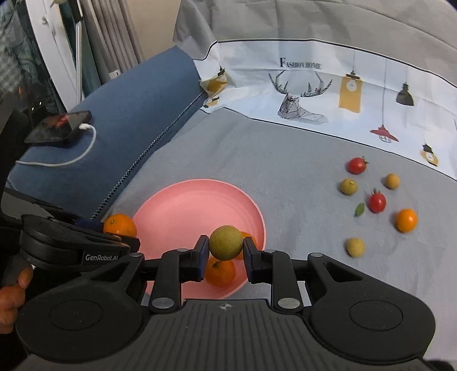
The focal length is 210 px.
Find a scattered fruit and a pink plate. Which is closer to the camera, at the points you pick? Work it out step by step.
Scattered fruit: at (226, 240), depth ≈ 13.6 cm
Pink plate: at (189, 209), depth ≈ 33.0 cm
Compare the depths: 13.6 < 33.0
Answer: scattered fruit
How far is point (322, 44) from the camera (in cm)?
42.0
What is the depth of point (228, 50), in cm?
51.3
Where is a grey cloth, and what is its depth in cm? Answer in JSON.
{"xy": [291, 170], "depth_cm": 37.0}
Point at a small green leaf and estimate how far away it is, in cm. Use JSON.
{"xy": [360, 207], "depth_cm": 29.9}
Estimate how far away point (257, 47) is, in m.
0.494
